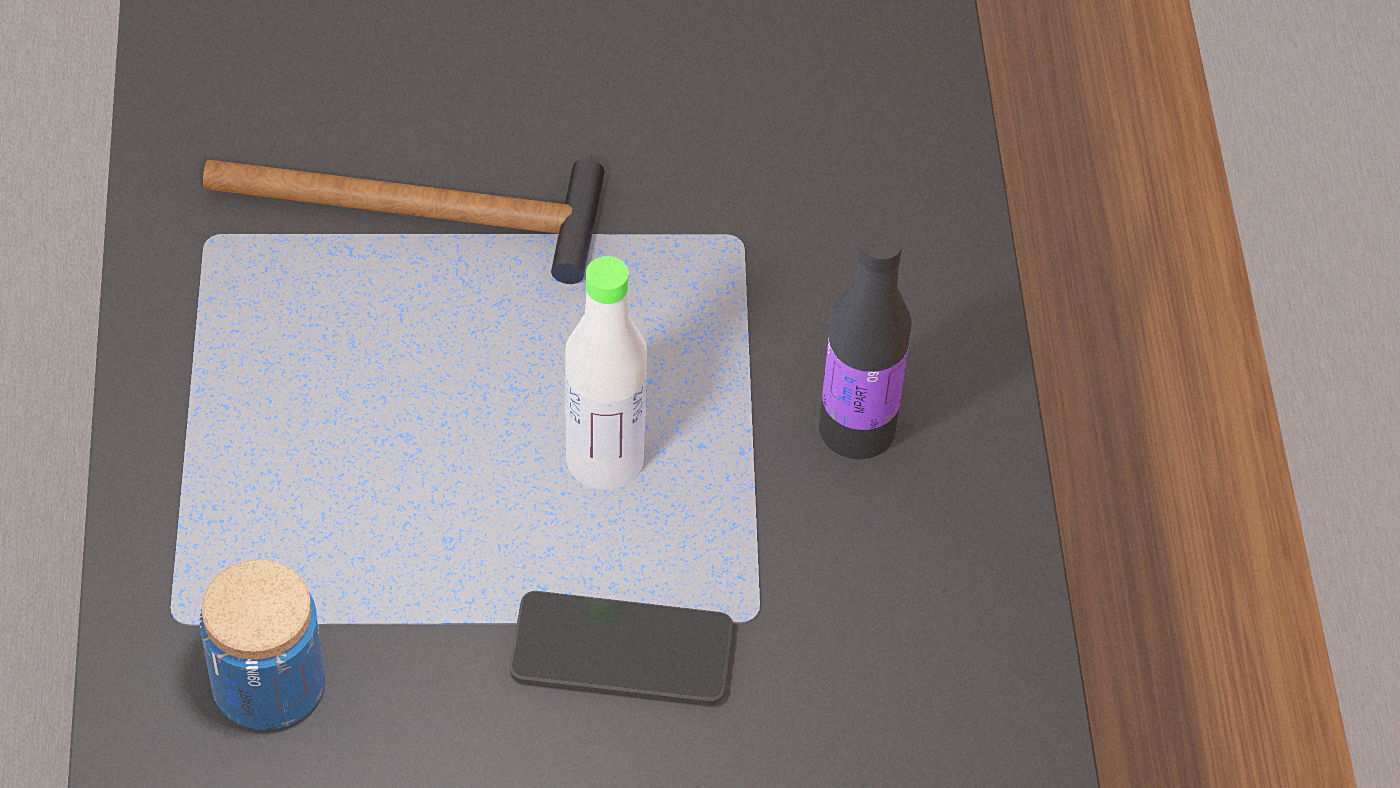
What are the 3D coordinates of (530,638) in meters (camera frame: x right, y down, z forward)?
(-0.125, 0.180, 2.223)

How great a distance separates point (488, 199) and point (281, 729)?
494 millimetres

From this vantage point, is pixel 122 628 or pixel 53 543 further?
pixel 53 543

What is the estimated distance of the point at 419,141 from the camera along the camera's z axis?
2512 mm

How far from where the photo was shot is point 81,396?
10.655ft

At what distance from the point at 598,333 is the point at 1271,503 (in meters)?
0.49

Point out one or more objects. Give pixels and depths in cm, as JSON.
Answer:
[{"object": "phone", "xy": [621, 647], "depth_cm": 222.1}, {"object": "bottle", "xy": [605, 383], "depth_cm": 220.0}]

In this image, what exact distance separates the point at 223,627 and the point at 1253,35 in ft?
6.24

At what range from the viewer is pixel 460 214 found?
2443mm

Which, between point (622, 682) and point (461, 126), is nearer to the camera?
point (622, 682)

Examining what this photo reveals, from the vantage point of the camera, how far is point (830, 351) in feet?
7.42

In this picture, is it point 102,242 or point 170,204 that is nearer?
point 170,204

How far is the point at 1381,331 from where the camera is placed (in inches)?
132.17

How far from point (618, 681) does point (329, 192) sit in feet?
1.66

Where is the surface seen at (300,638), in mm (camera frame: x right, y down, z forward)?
(-280, 171, 2113)

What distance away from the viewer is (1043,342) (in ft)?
9.75

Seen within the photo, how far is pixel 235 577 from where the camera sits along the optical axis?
2.12 meters

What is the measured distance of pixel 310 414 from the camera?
2344 mm
